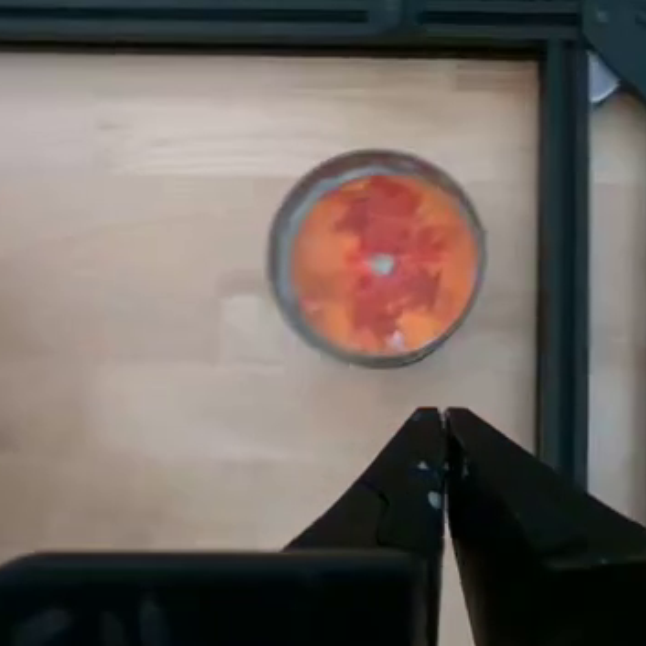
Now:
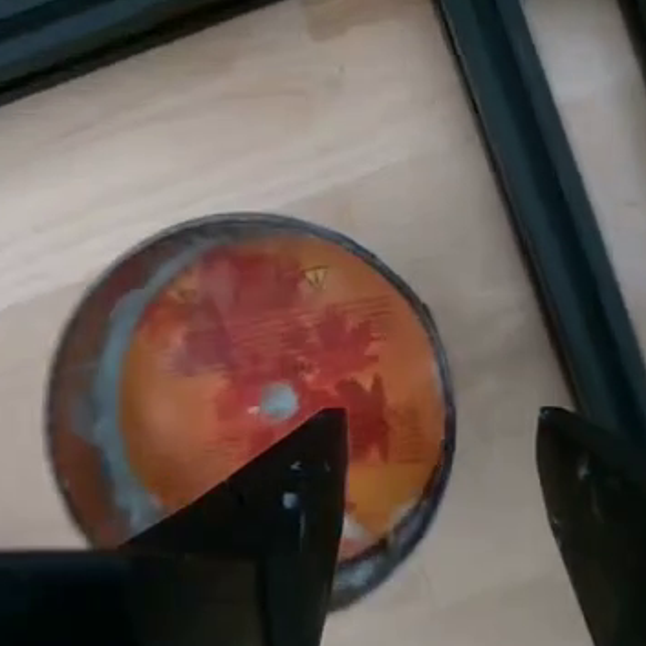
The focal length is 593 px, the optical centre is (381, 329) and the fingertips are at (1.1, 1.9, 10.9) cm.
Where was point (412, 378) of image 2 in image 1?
[458, 277]
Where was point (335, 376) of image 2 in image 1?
[418, 261]
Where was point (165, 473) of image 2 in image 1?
[308, 278]
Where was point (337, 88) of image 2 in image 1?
[457, 122]
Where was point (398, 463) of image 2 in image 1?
[433, 318]
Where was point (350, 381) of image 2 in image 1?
[424, 267]
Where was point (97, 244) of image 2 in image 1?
[273, 159]
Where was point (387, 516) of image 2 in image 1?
[417, 343]
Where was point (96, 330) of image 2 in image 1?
[304, 189]
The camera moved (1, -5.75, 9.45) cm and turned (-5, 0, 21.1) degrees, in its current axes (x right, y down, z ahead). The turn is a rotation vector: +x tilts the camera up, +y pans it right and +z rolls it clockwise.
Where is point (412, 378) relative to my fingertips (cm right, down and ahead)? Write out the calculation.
In image 1: (458, 277)
Lens distortion: small
Without the rotation = (458, 277) rotated by (5, 0, -21.1) degrees = (425, 201)
Shift in y = 201 - 378 = -177 px
Pixels from centre = 201 - 329 = -128 px
Depth = (focal length * move down - pixels from centre * move ahead) / shift = (593 * (-5.75) - (-128) * 9.45) / (-177) = (-3409.75 - (-1209.6)) / (-177) = -2200.15 / (-177) = 12.4 cm
Right of the camera = (x - centre x) * depth / focal length = (412 - 381) * 12.4 / 593 = 0.6 cm
Down from the camera = (y - centre y) * depth / focal length = (378 - 329) * 12.4 / 593 = 1.0 cm
From the fingertips = (right, down, depth) - fingertips = (0.6, 1.0, 12.4) - (1.1, 1.9, 10.9) = (-0.5, -0.9, 1.5) cm
If I closed now, would that point be between the fingertips? no
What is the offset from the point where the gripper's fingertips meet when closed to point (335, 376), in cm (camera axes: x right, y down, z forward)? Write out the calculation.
In image 1: (418, 261)
Lens distortion: small
Without the rotation = (418, 261) rotated by (5, 0, -21.1) degrees = (382, 200)
Shift in y = 200 - 376 = -176 px
Pixels from centre = 200 - 329 = -129 px
Depth = (focal length * move down - pixels from centre * move ahead) / shift = (593 * (-5.75) - (-129) * 9.45) / (-176) = (-3409.75 - (-1219.05)) / (-176) = -2190.7 / (-176) = 12.4 cm
Right of the camera = (x - centre x) * depth / focal length = (335 - 381) * 12.4 / 593 = -1.0 cm
Down from the camera = (y - centre y) * depth / focal length = (376 - 329) * 12.4 / 593 = 1.0 cm
From the fingertips = (right, down, depth) - fingertips = (-1.0, 1.0, 12.4) - (1.1, 1.9, 10.9) = (-2.1, -0.9, 1.5) cm
If I closed now, would that point be between the fingertips? no
